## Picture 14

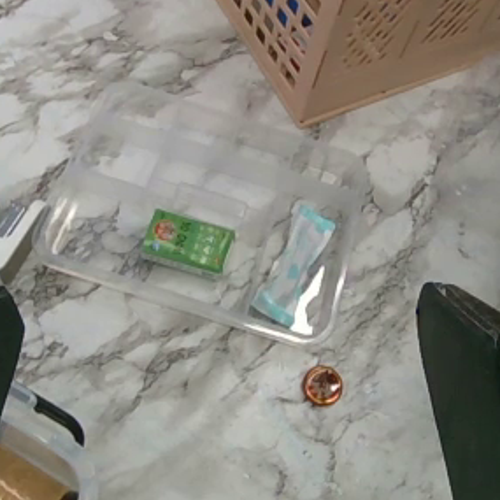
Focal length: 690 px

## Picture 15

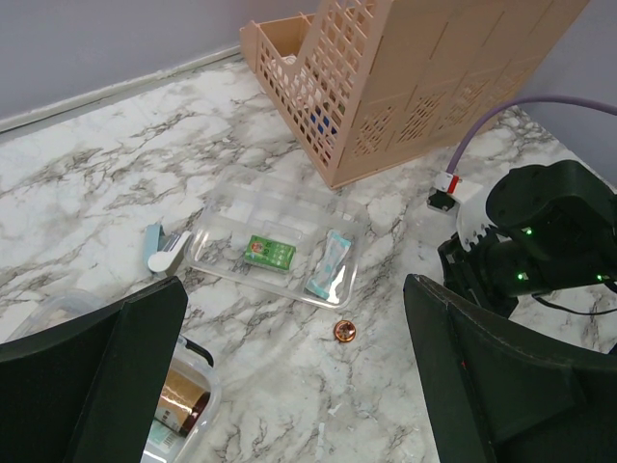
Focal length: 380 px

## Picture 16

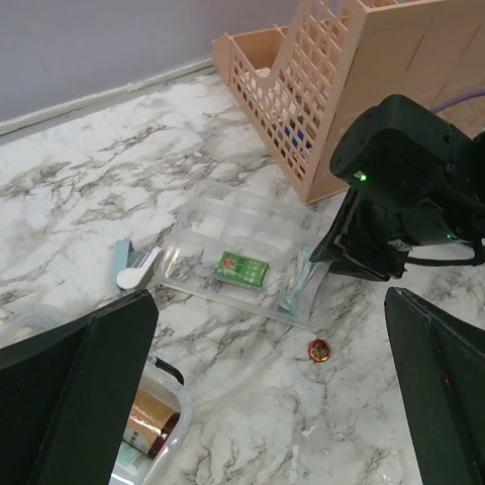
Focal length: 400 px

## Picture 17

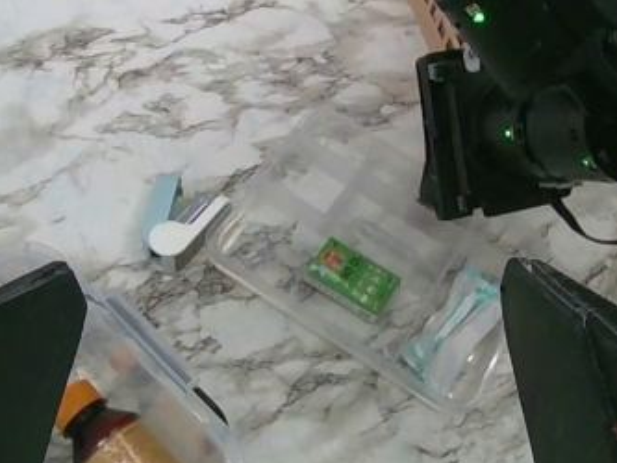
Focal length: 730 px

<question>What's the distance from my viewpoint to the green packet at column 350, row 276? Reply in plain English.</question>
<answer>The distance between the camera and the green packet at column 350, row 276 comes out to 483 millimeters.</answer>
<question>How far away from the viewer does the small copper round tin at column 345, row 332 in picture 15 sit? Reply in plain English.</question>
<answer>Relative to the camera, the small copper round tin at column 345, row 332 in picture 15 sits at a depth of 449 millimeters.</answer>
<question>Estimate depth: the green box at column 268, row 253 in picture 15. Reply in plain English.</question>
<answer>The green box at column 268, row 253 in picture 15 sits 460 millimeters from the camera.</answer>
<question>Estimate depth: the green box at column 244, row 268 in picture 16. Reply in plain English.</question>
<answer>The distance between the camera and the green box at column 244, row 268 in picture 16 comes out to 471 millimeters.</answer>
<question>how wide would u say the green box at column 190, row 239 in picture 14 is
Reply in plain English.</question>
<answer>The breadth of the green box at column 190, row 239 in picture 14 is about 36 millimeters.</answer>
